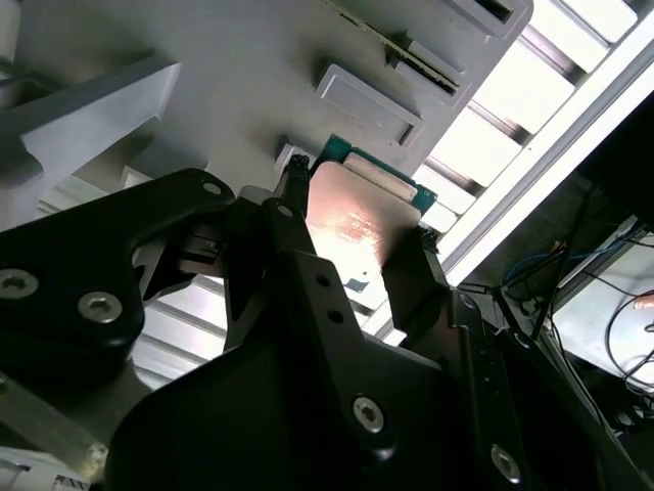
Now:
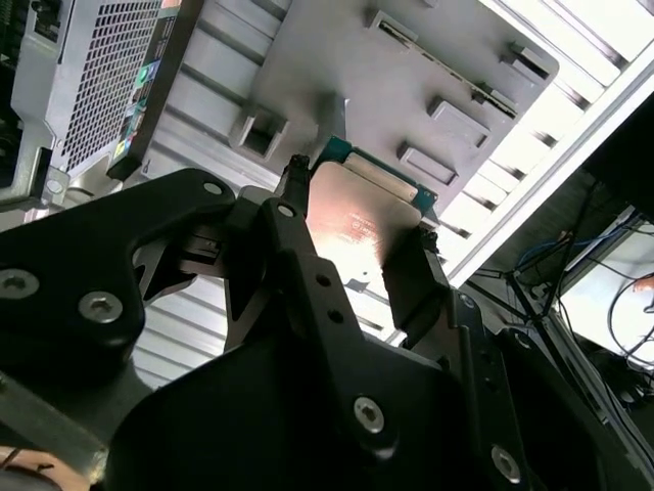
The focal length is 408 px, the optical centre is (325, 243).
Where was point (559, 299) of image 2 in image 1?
[551, 317]
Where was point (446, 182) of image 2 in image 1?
hidden
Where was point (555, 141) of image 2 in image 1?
[530, 136]
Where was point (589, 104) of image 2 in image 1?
[583, 75]
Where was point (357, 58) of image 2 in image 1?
out of view
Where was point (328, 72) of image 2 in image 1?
[138, 15]
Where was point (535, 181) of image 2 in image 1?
[501, 199]
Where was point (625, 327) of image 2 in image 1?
[624, 347]
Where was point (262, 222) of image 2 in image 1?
on the gripper
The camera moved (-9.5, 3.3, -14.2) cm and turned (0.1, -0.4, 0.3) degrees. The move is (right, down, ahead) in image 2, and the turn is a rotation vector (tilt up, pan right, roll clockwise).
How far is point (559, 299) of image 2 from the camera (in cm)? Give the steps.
Match in image 1: (551, 317)
Lens distortion: small
With the camera's turn undone = (551, 317) rotated by (-0.1, 0.4, -0.3) degrees = (555, 317)
Disparity in y = 317 − 299 = 18 px
Pixels from centre = 317 − 243 = 74 px
Depth = (focal length × move down − pixels from centre × move ahead) / disparity = (408 × 3.3 − 74 × (-14.2)) / 18 = (1346.4 − (-1050.8)) / 18 = 2397.2 / 18 = 133.2 cm
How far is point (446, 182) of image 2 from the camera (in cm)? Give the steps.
Match in image 1: hidden, so can't triangulate
Depth ≈ 38.1 cm
